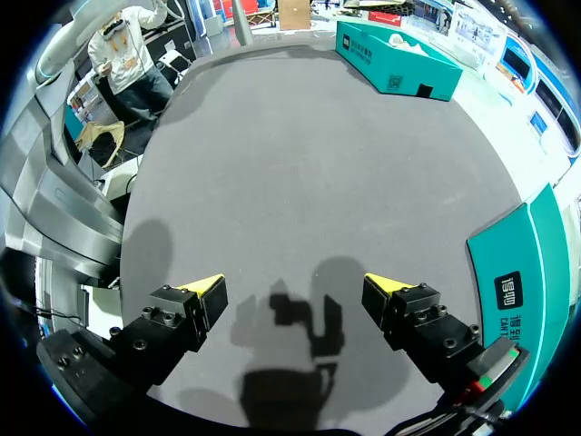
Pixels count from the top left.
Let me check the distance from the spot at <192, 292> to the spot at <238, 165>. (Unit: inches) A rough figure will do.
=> 10 inches
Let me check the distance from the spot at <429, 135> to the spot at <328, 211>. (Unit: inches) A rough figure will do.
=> 12 inches
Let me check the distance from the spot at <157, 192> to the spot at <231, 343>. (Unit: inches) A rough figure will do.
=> 12 inches
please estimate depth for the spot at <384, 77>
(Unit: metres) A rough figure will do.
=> 0.36 metres
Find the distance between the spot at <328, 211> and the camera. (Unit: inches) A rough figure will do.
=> 11 inches
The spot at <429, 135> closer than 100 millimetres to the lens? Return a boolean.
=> False
